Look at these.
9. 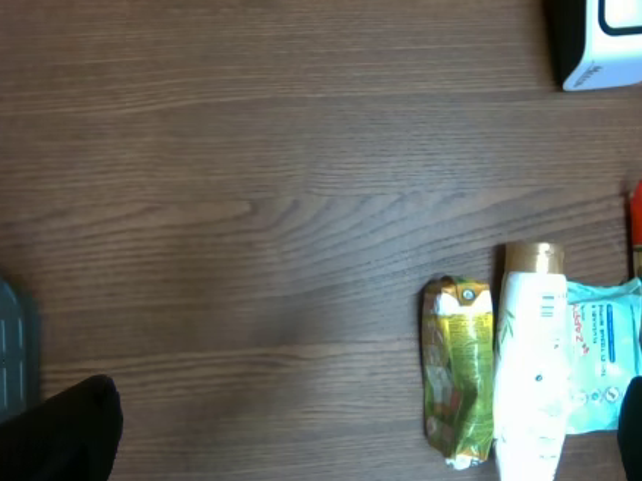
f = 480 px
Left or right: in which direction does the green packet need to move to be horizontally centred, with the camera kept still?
Left
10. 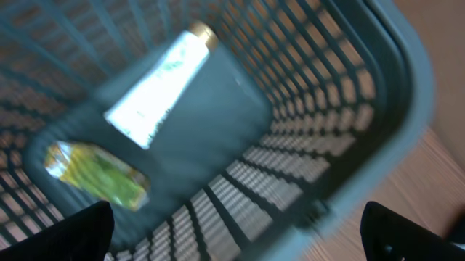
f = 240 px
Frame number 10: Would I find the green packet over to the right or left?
Left
